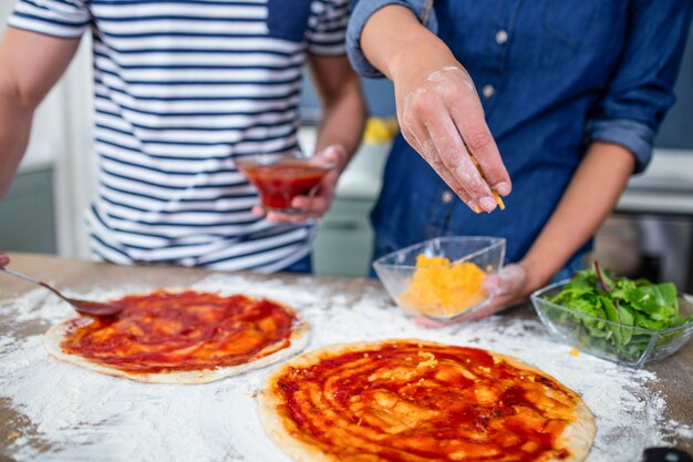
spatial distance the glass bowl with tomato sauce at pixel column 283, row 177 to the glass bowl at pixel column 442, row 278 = 22.7 centimeters.
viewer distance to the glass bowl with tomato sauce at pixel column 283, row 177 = 117.4 centimeters.
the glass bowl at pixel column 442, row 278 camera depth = 108.1 centimeters.
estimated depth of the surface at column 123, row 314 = 109.4 centimeters.
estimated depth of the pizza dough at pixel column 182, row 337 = 105.1 centimeters.
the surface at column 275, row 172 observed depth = 117.0 centimeters.
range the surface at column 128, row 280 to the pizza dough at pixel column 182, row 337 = 19.6 centimeters.
